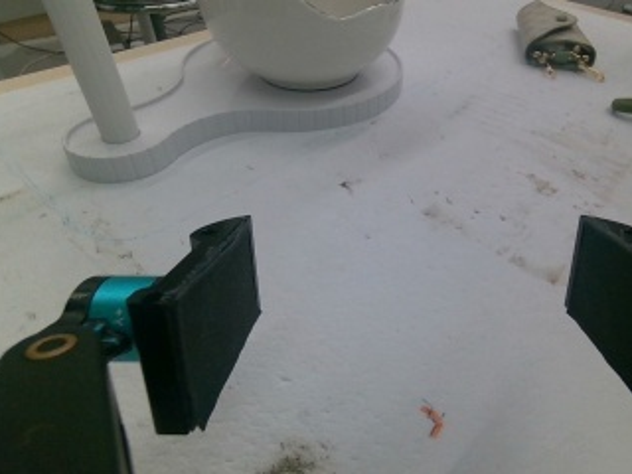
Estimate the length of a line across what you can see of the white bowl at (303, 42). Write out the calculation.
True size ~ 10.8 cm
Edges: (220, 44), (388, 44)
Size in pixels = 388 - 220 = 168 px
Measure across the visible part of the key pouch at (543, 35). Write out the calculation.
True size ~ 5.8 cm
Edges: (520, 35), (585, 35)
Size in pixels = 585 - 520 = 65 px
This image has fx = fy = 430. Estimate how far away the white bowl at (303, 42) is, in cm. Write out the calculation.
Depth = focal length * true size / size in pixels = 430 * 10.8 / 168 = 27.6 cm
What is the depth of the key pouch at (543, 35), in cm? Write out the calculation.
Depth = focal length * true size / size in pixels = 430 * 5.8 / 65 = 38.4 cm
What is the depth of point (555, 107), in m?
0.343
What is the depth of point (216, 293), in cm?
8.5
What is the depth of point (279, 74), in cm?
27.8
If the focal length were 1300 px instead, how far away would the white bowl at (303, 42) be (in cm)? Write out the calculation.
Depth = focal length * true size / size in pixels = 1300 * 10.8 / 168 = 83.6 cm
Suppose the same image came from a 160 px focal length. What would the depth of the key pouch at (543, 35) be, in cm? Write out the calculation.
Depth = focal length * true size / size in pixels = 160 * 5.8 / 65 = 14.3 cm
